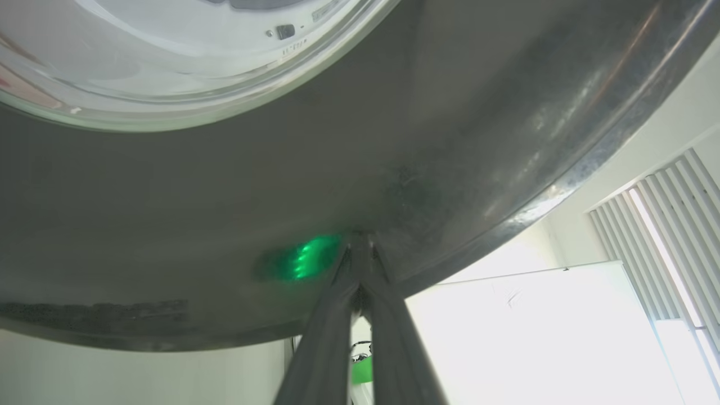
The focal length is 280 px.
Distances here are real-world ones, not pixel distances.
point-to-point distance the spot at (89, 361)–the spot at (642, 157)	273.9 cm.
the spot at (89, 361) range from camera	49.5 cm.
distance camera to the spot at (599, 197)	203.6 cm.
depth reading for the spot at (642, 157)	171.0 cm.
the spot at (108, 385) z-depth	51.7 cm.
